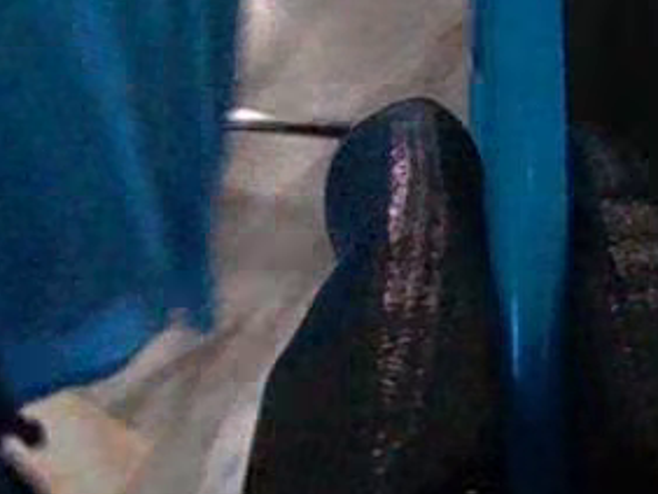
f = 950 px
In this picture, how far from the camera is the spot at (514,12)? 2.8 in
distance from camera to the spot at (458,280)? 2.6 in
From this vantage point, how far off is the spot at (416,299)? 2.5 in
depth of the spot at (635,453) 2.3 in
